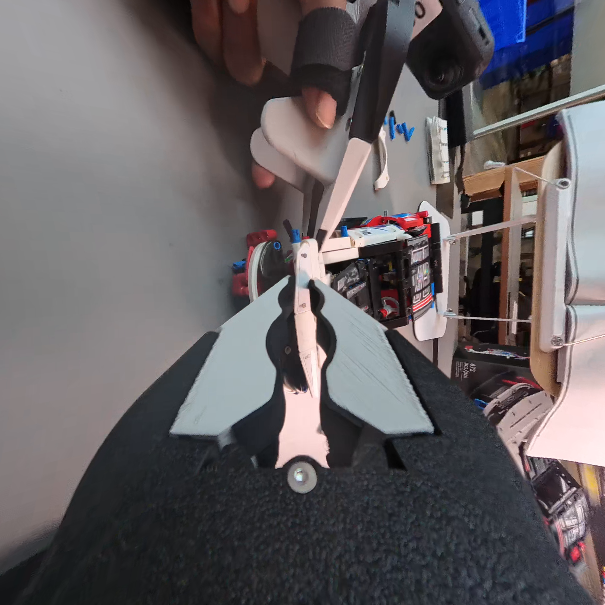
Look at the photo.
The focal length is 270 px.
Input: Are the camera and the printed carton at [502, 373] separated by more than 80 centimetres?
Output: No.
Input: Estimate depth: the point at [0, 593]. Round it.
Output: About 10 centimetres.
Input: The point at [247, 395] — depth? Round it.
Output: About 7 centimetres.
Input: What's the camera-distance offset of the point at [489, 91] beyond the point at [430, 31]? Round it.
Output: About 402 centimetres.
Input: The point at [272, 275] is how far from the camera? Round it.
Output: About 16 centimetres.
